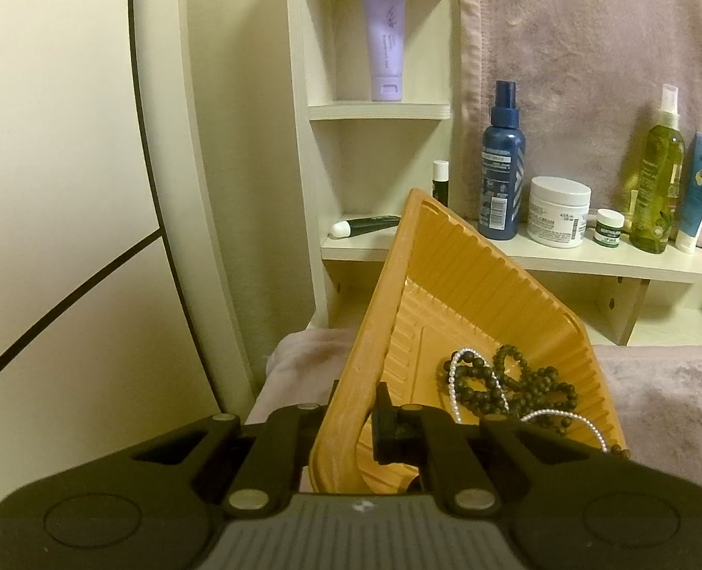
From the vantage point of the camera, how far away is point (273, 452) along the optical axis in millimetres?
77

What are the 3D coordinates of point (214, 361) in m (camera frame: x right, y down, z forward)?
(-0.204, 0.114, 0.549)

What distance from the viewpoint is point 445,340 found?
0.979 feet

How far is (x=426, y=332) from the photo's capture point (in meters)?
0.290

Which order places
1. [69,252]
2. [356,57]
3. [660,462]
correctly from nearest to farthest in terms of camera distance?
[660,462] → [69,252] → [356,57]

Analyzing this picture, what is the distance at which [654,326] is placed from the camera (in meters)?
0.373

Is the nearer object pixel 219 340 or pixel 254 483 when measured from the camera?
pixel 254 483

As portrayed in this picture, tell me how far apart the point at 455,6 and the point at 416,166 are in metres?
0.181

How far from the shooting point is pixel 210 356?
54.5 cm

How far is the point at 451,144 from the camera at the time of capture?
1.239ft

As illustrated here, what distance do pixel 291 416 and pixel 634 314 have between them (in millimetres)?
395

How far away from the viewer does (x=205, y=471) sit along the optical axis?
0.220ft

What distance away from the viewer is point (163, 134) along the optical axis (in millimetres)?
381

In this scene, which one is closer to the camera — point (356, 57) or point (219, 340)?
point (356, 57)

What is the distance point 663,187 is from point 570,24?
0.621 ft

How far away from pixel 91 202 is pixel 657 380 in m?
0.592

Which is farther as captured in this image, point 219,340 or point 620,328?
point 219,340

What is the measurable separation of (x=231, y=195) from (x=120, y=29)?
25.3 cm

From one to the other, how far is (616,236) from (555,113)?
14.0 cm

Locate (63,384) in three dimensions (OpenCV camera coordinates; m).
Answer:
(-0.273, 0.091, 0.284)

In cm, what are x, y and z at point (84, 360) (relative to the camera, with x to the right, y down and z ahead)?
(-26.6, 7.3, 31.5)

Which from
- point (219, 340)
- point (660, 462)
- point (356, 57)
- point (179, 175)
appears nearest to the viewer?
point (660, 462)

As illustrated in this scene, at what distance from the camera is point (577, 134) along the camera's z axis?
0.328m
